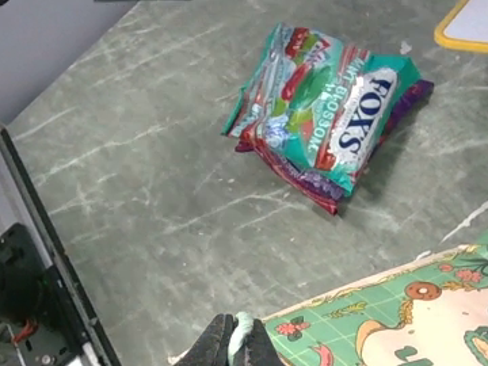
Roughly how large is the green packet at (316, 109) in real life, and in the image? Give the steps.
Real span ≈ 12.1 cm
Edges: (290, 162), (350, 45)
Span in pixels = √((350 − 290)² + (162 − 45)²) = 131 px
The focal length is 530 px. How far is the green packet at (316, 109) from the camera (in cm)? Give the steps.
Depth = focal length × real span / span in pixels = 530 × 12.1 / 131 = 49.0 cm
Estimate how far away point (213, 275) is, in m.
0.55
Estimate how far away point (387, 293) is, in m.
0.30
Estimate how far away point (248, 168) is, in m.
0.57
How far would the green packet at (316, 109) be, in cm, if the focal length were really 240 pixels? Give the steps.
Depth = focal length × real span / span in pixels = 240 × 12.1 / 131 = 22.2 cm
